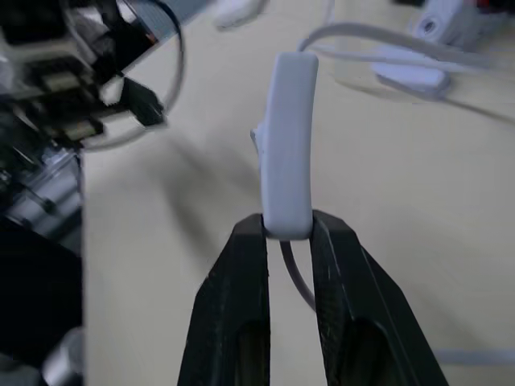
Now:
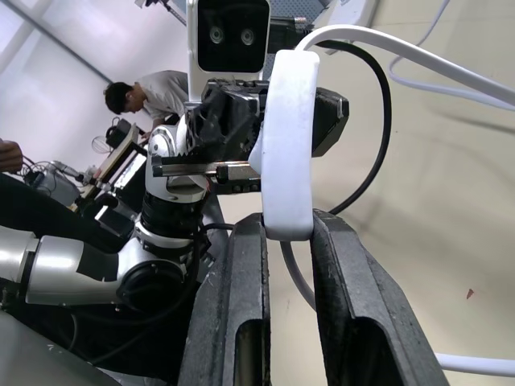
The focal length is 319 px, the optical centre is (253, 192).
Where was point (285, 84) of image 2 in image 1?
moved
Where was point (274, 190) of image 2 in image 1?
moved
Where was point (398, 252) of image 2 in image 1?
[217, 220]
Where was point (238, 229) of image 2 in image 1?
on the gripper
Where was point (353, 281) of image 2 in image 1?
on the gripper
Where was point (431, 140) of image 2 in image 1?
hidden
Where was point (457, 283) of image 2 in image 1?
hidden
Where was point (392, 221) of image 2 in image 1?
[220, 194]
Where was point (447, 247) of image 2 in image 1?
hidden
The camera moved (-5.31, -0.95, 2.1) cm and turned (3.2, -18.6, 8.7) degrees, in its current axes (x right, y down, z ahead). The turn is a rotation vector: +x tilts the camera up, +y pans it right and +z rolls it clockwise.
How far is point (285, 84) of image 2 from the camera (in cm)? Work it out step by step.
In image 1: it moved, so can't triangulate
Depth by eye: about 9.0 cm
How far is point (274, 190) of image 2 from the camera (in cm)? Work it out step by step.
In image 1: it moved, so can't triangulate
Depth by eye: about 8.7 cm
